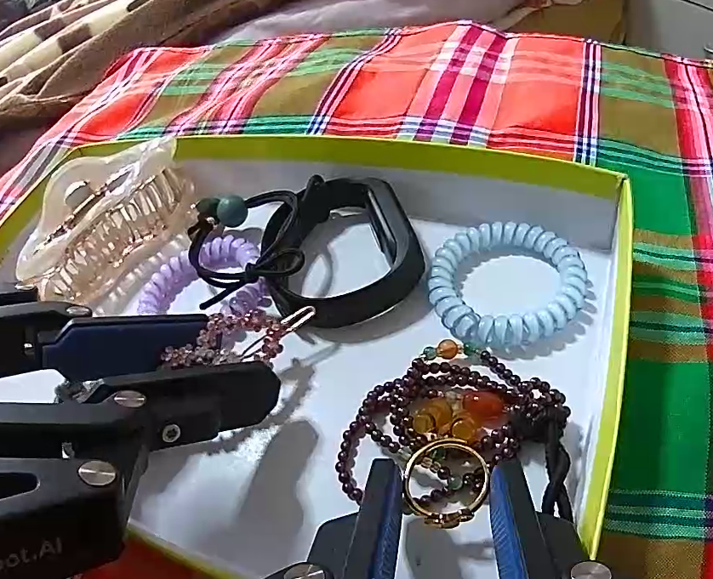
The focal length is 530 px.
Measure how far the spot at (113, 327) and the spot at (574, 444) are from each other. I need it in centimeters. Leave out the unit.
13.6

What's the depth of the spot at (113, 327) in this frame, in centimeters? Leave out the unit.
14.3

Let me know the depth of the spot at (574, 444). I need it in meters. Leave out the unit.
0.130

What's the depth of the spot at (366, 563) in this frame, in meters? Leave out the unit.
0.078

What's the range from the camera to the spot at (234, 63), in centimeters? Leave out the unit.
35.7

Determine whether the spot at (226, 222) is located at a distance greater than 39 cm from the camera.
No.

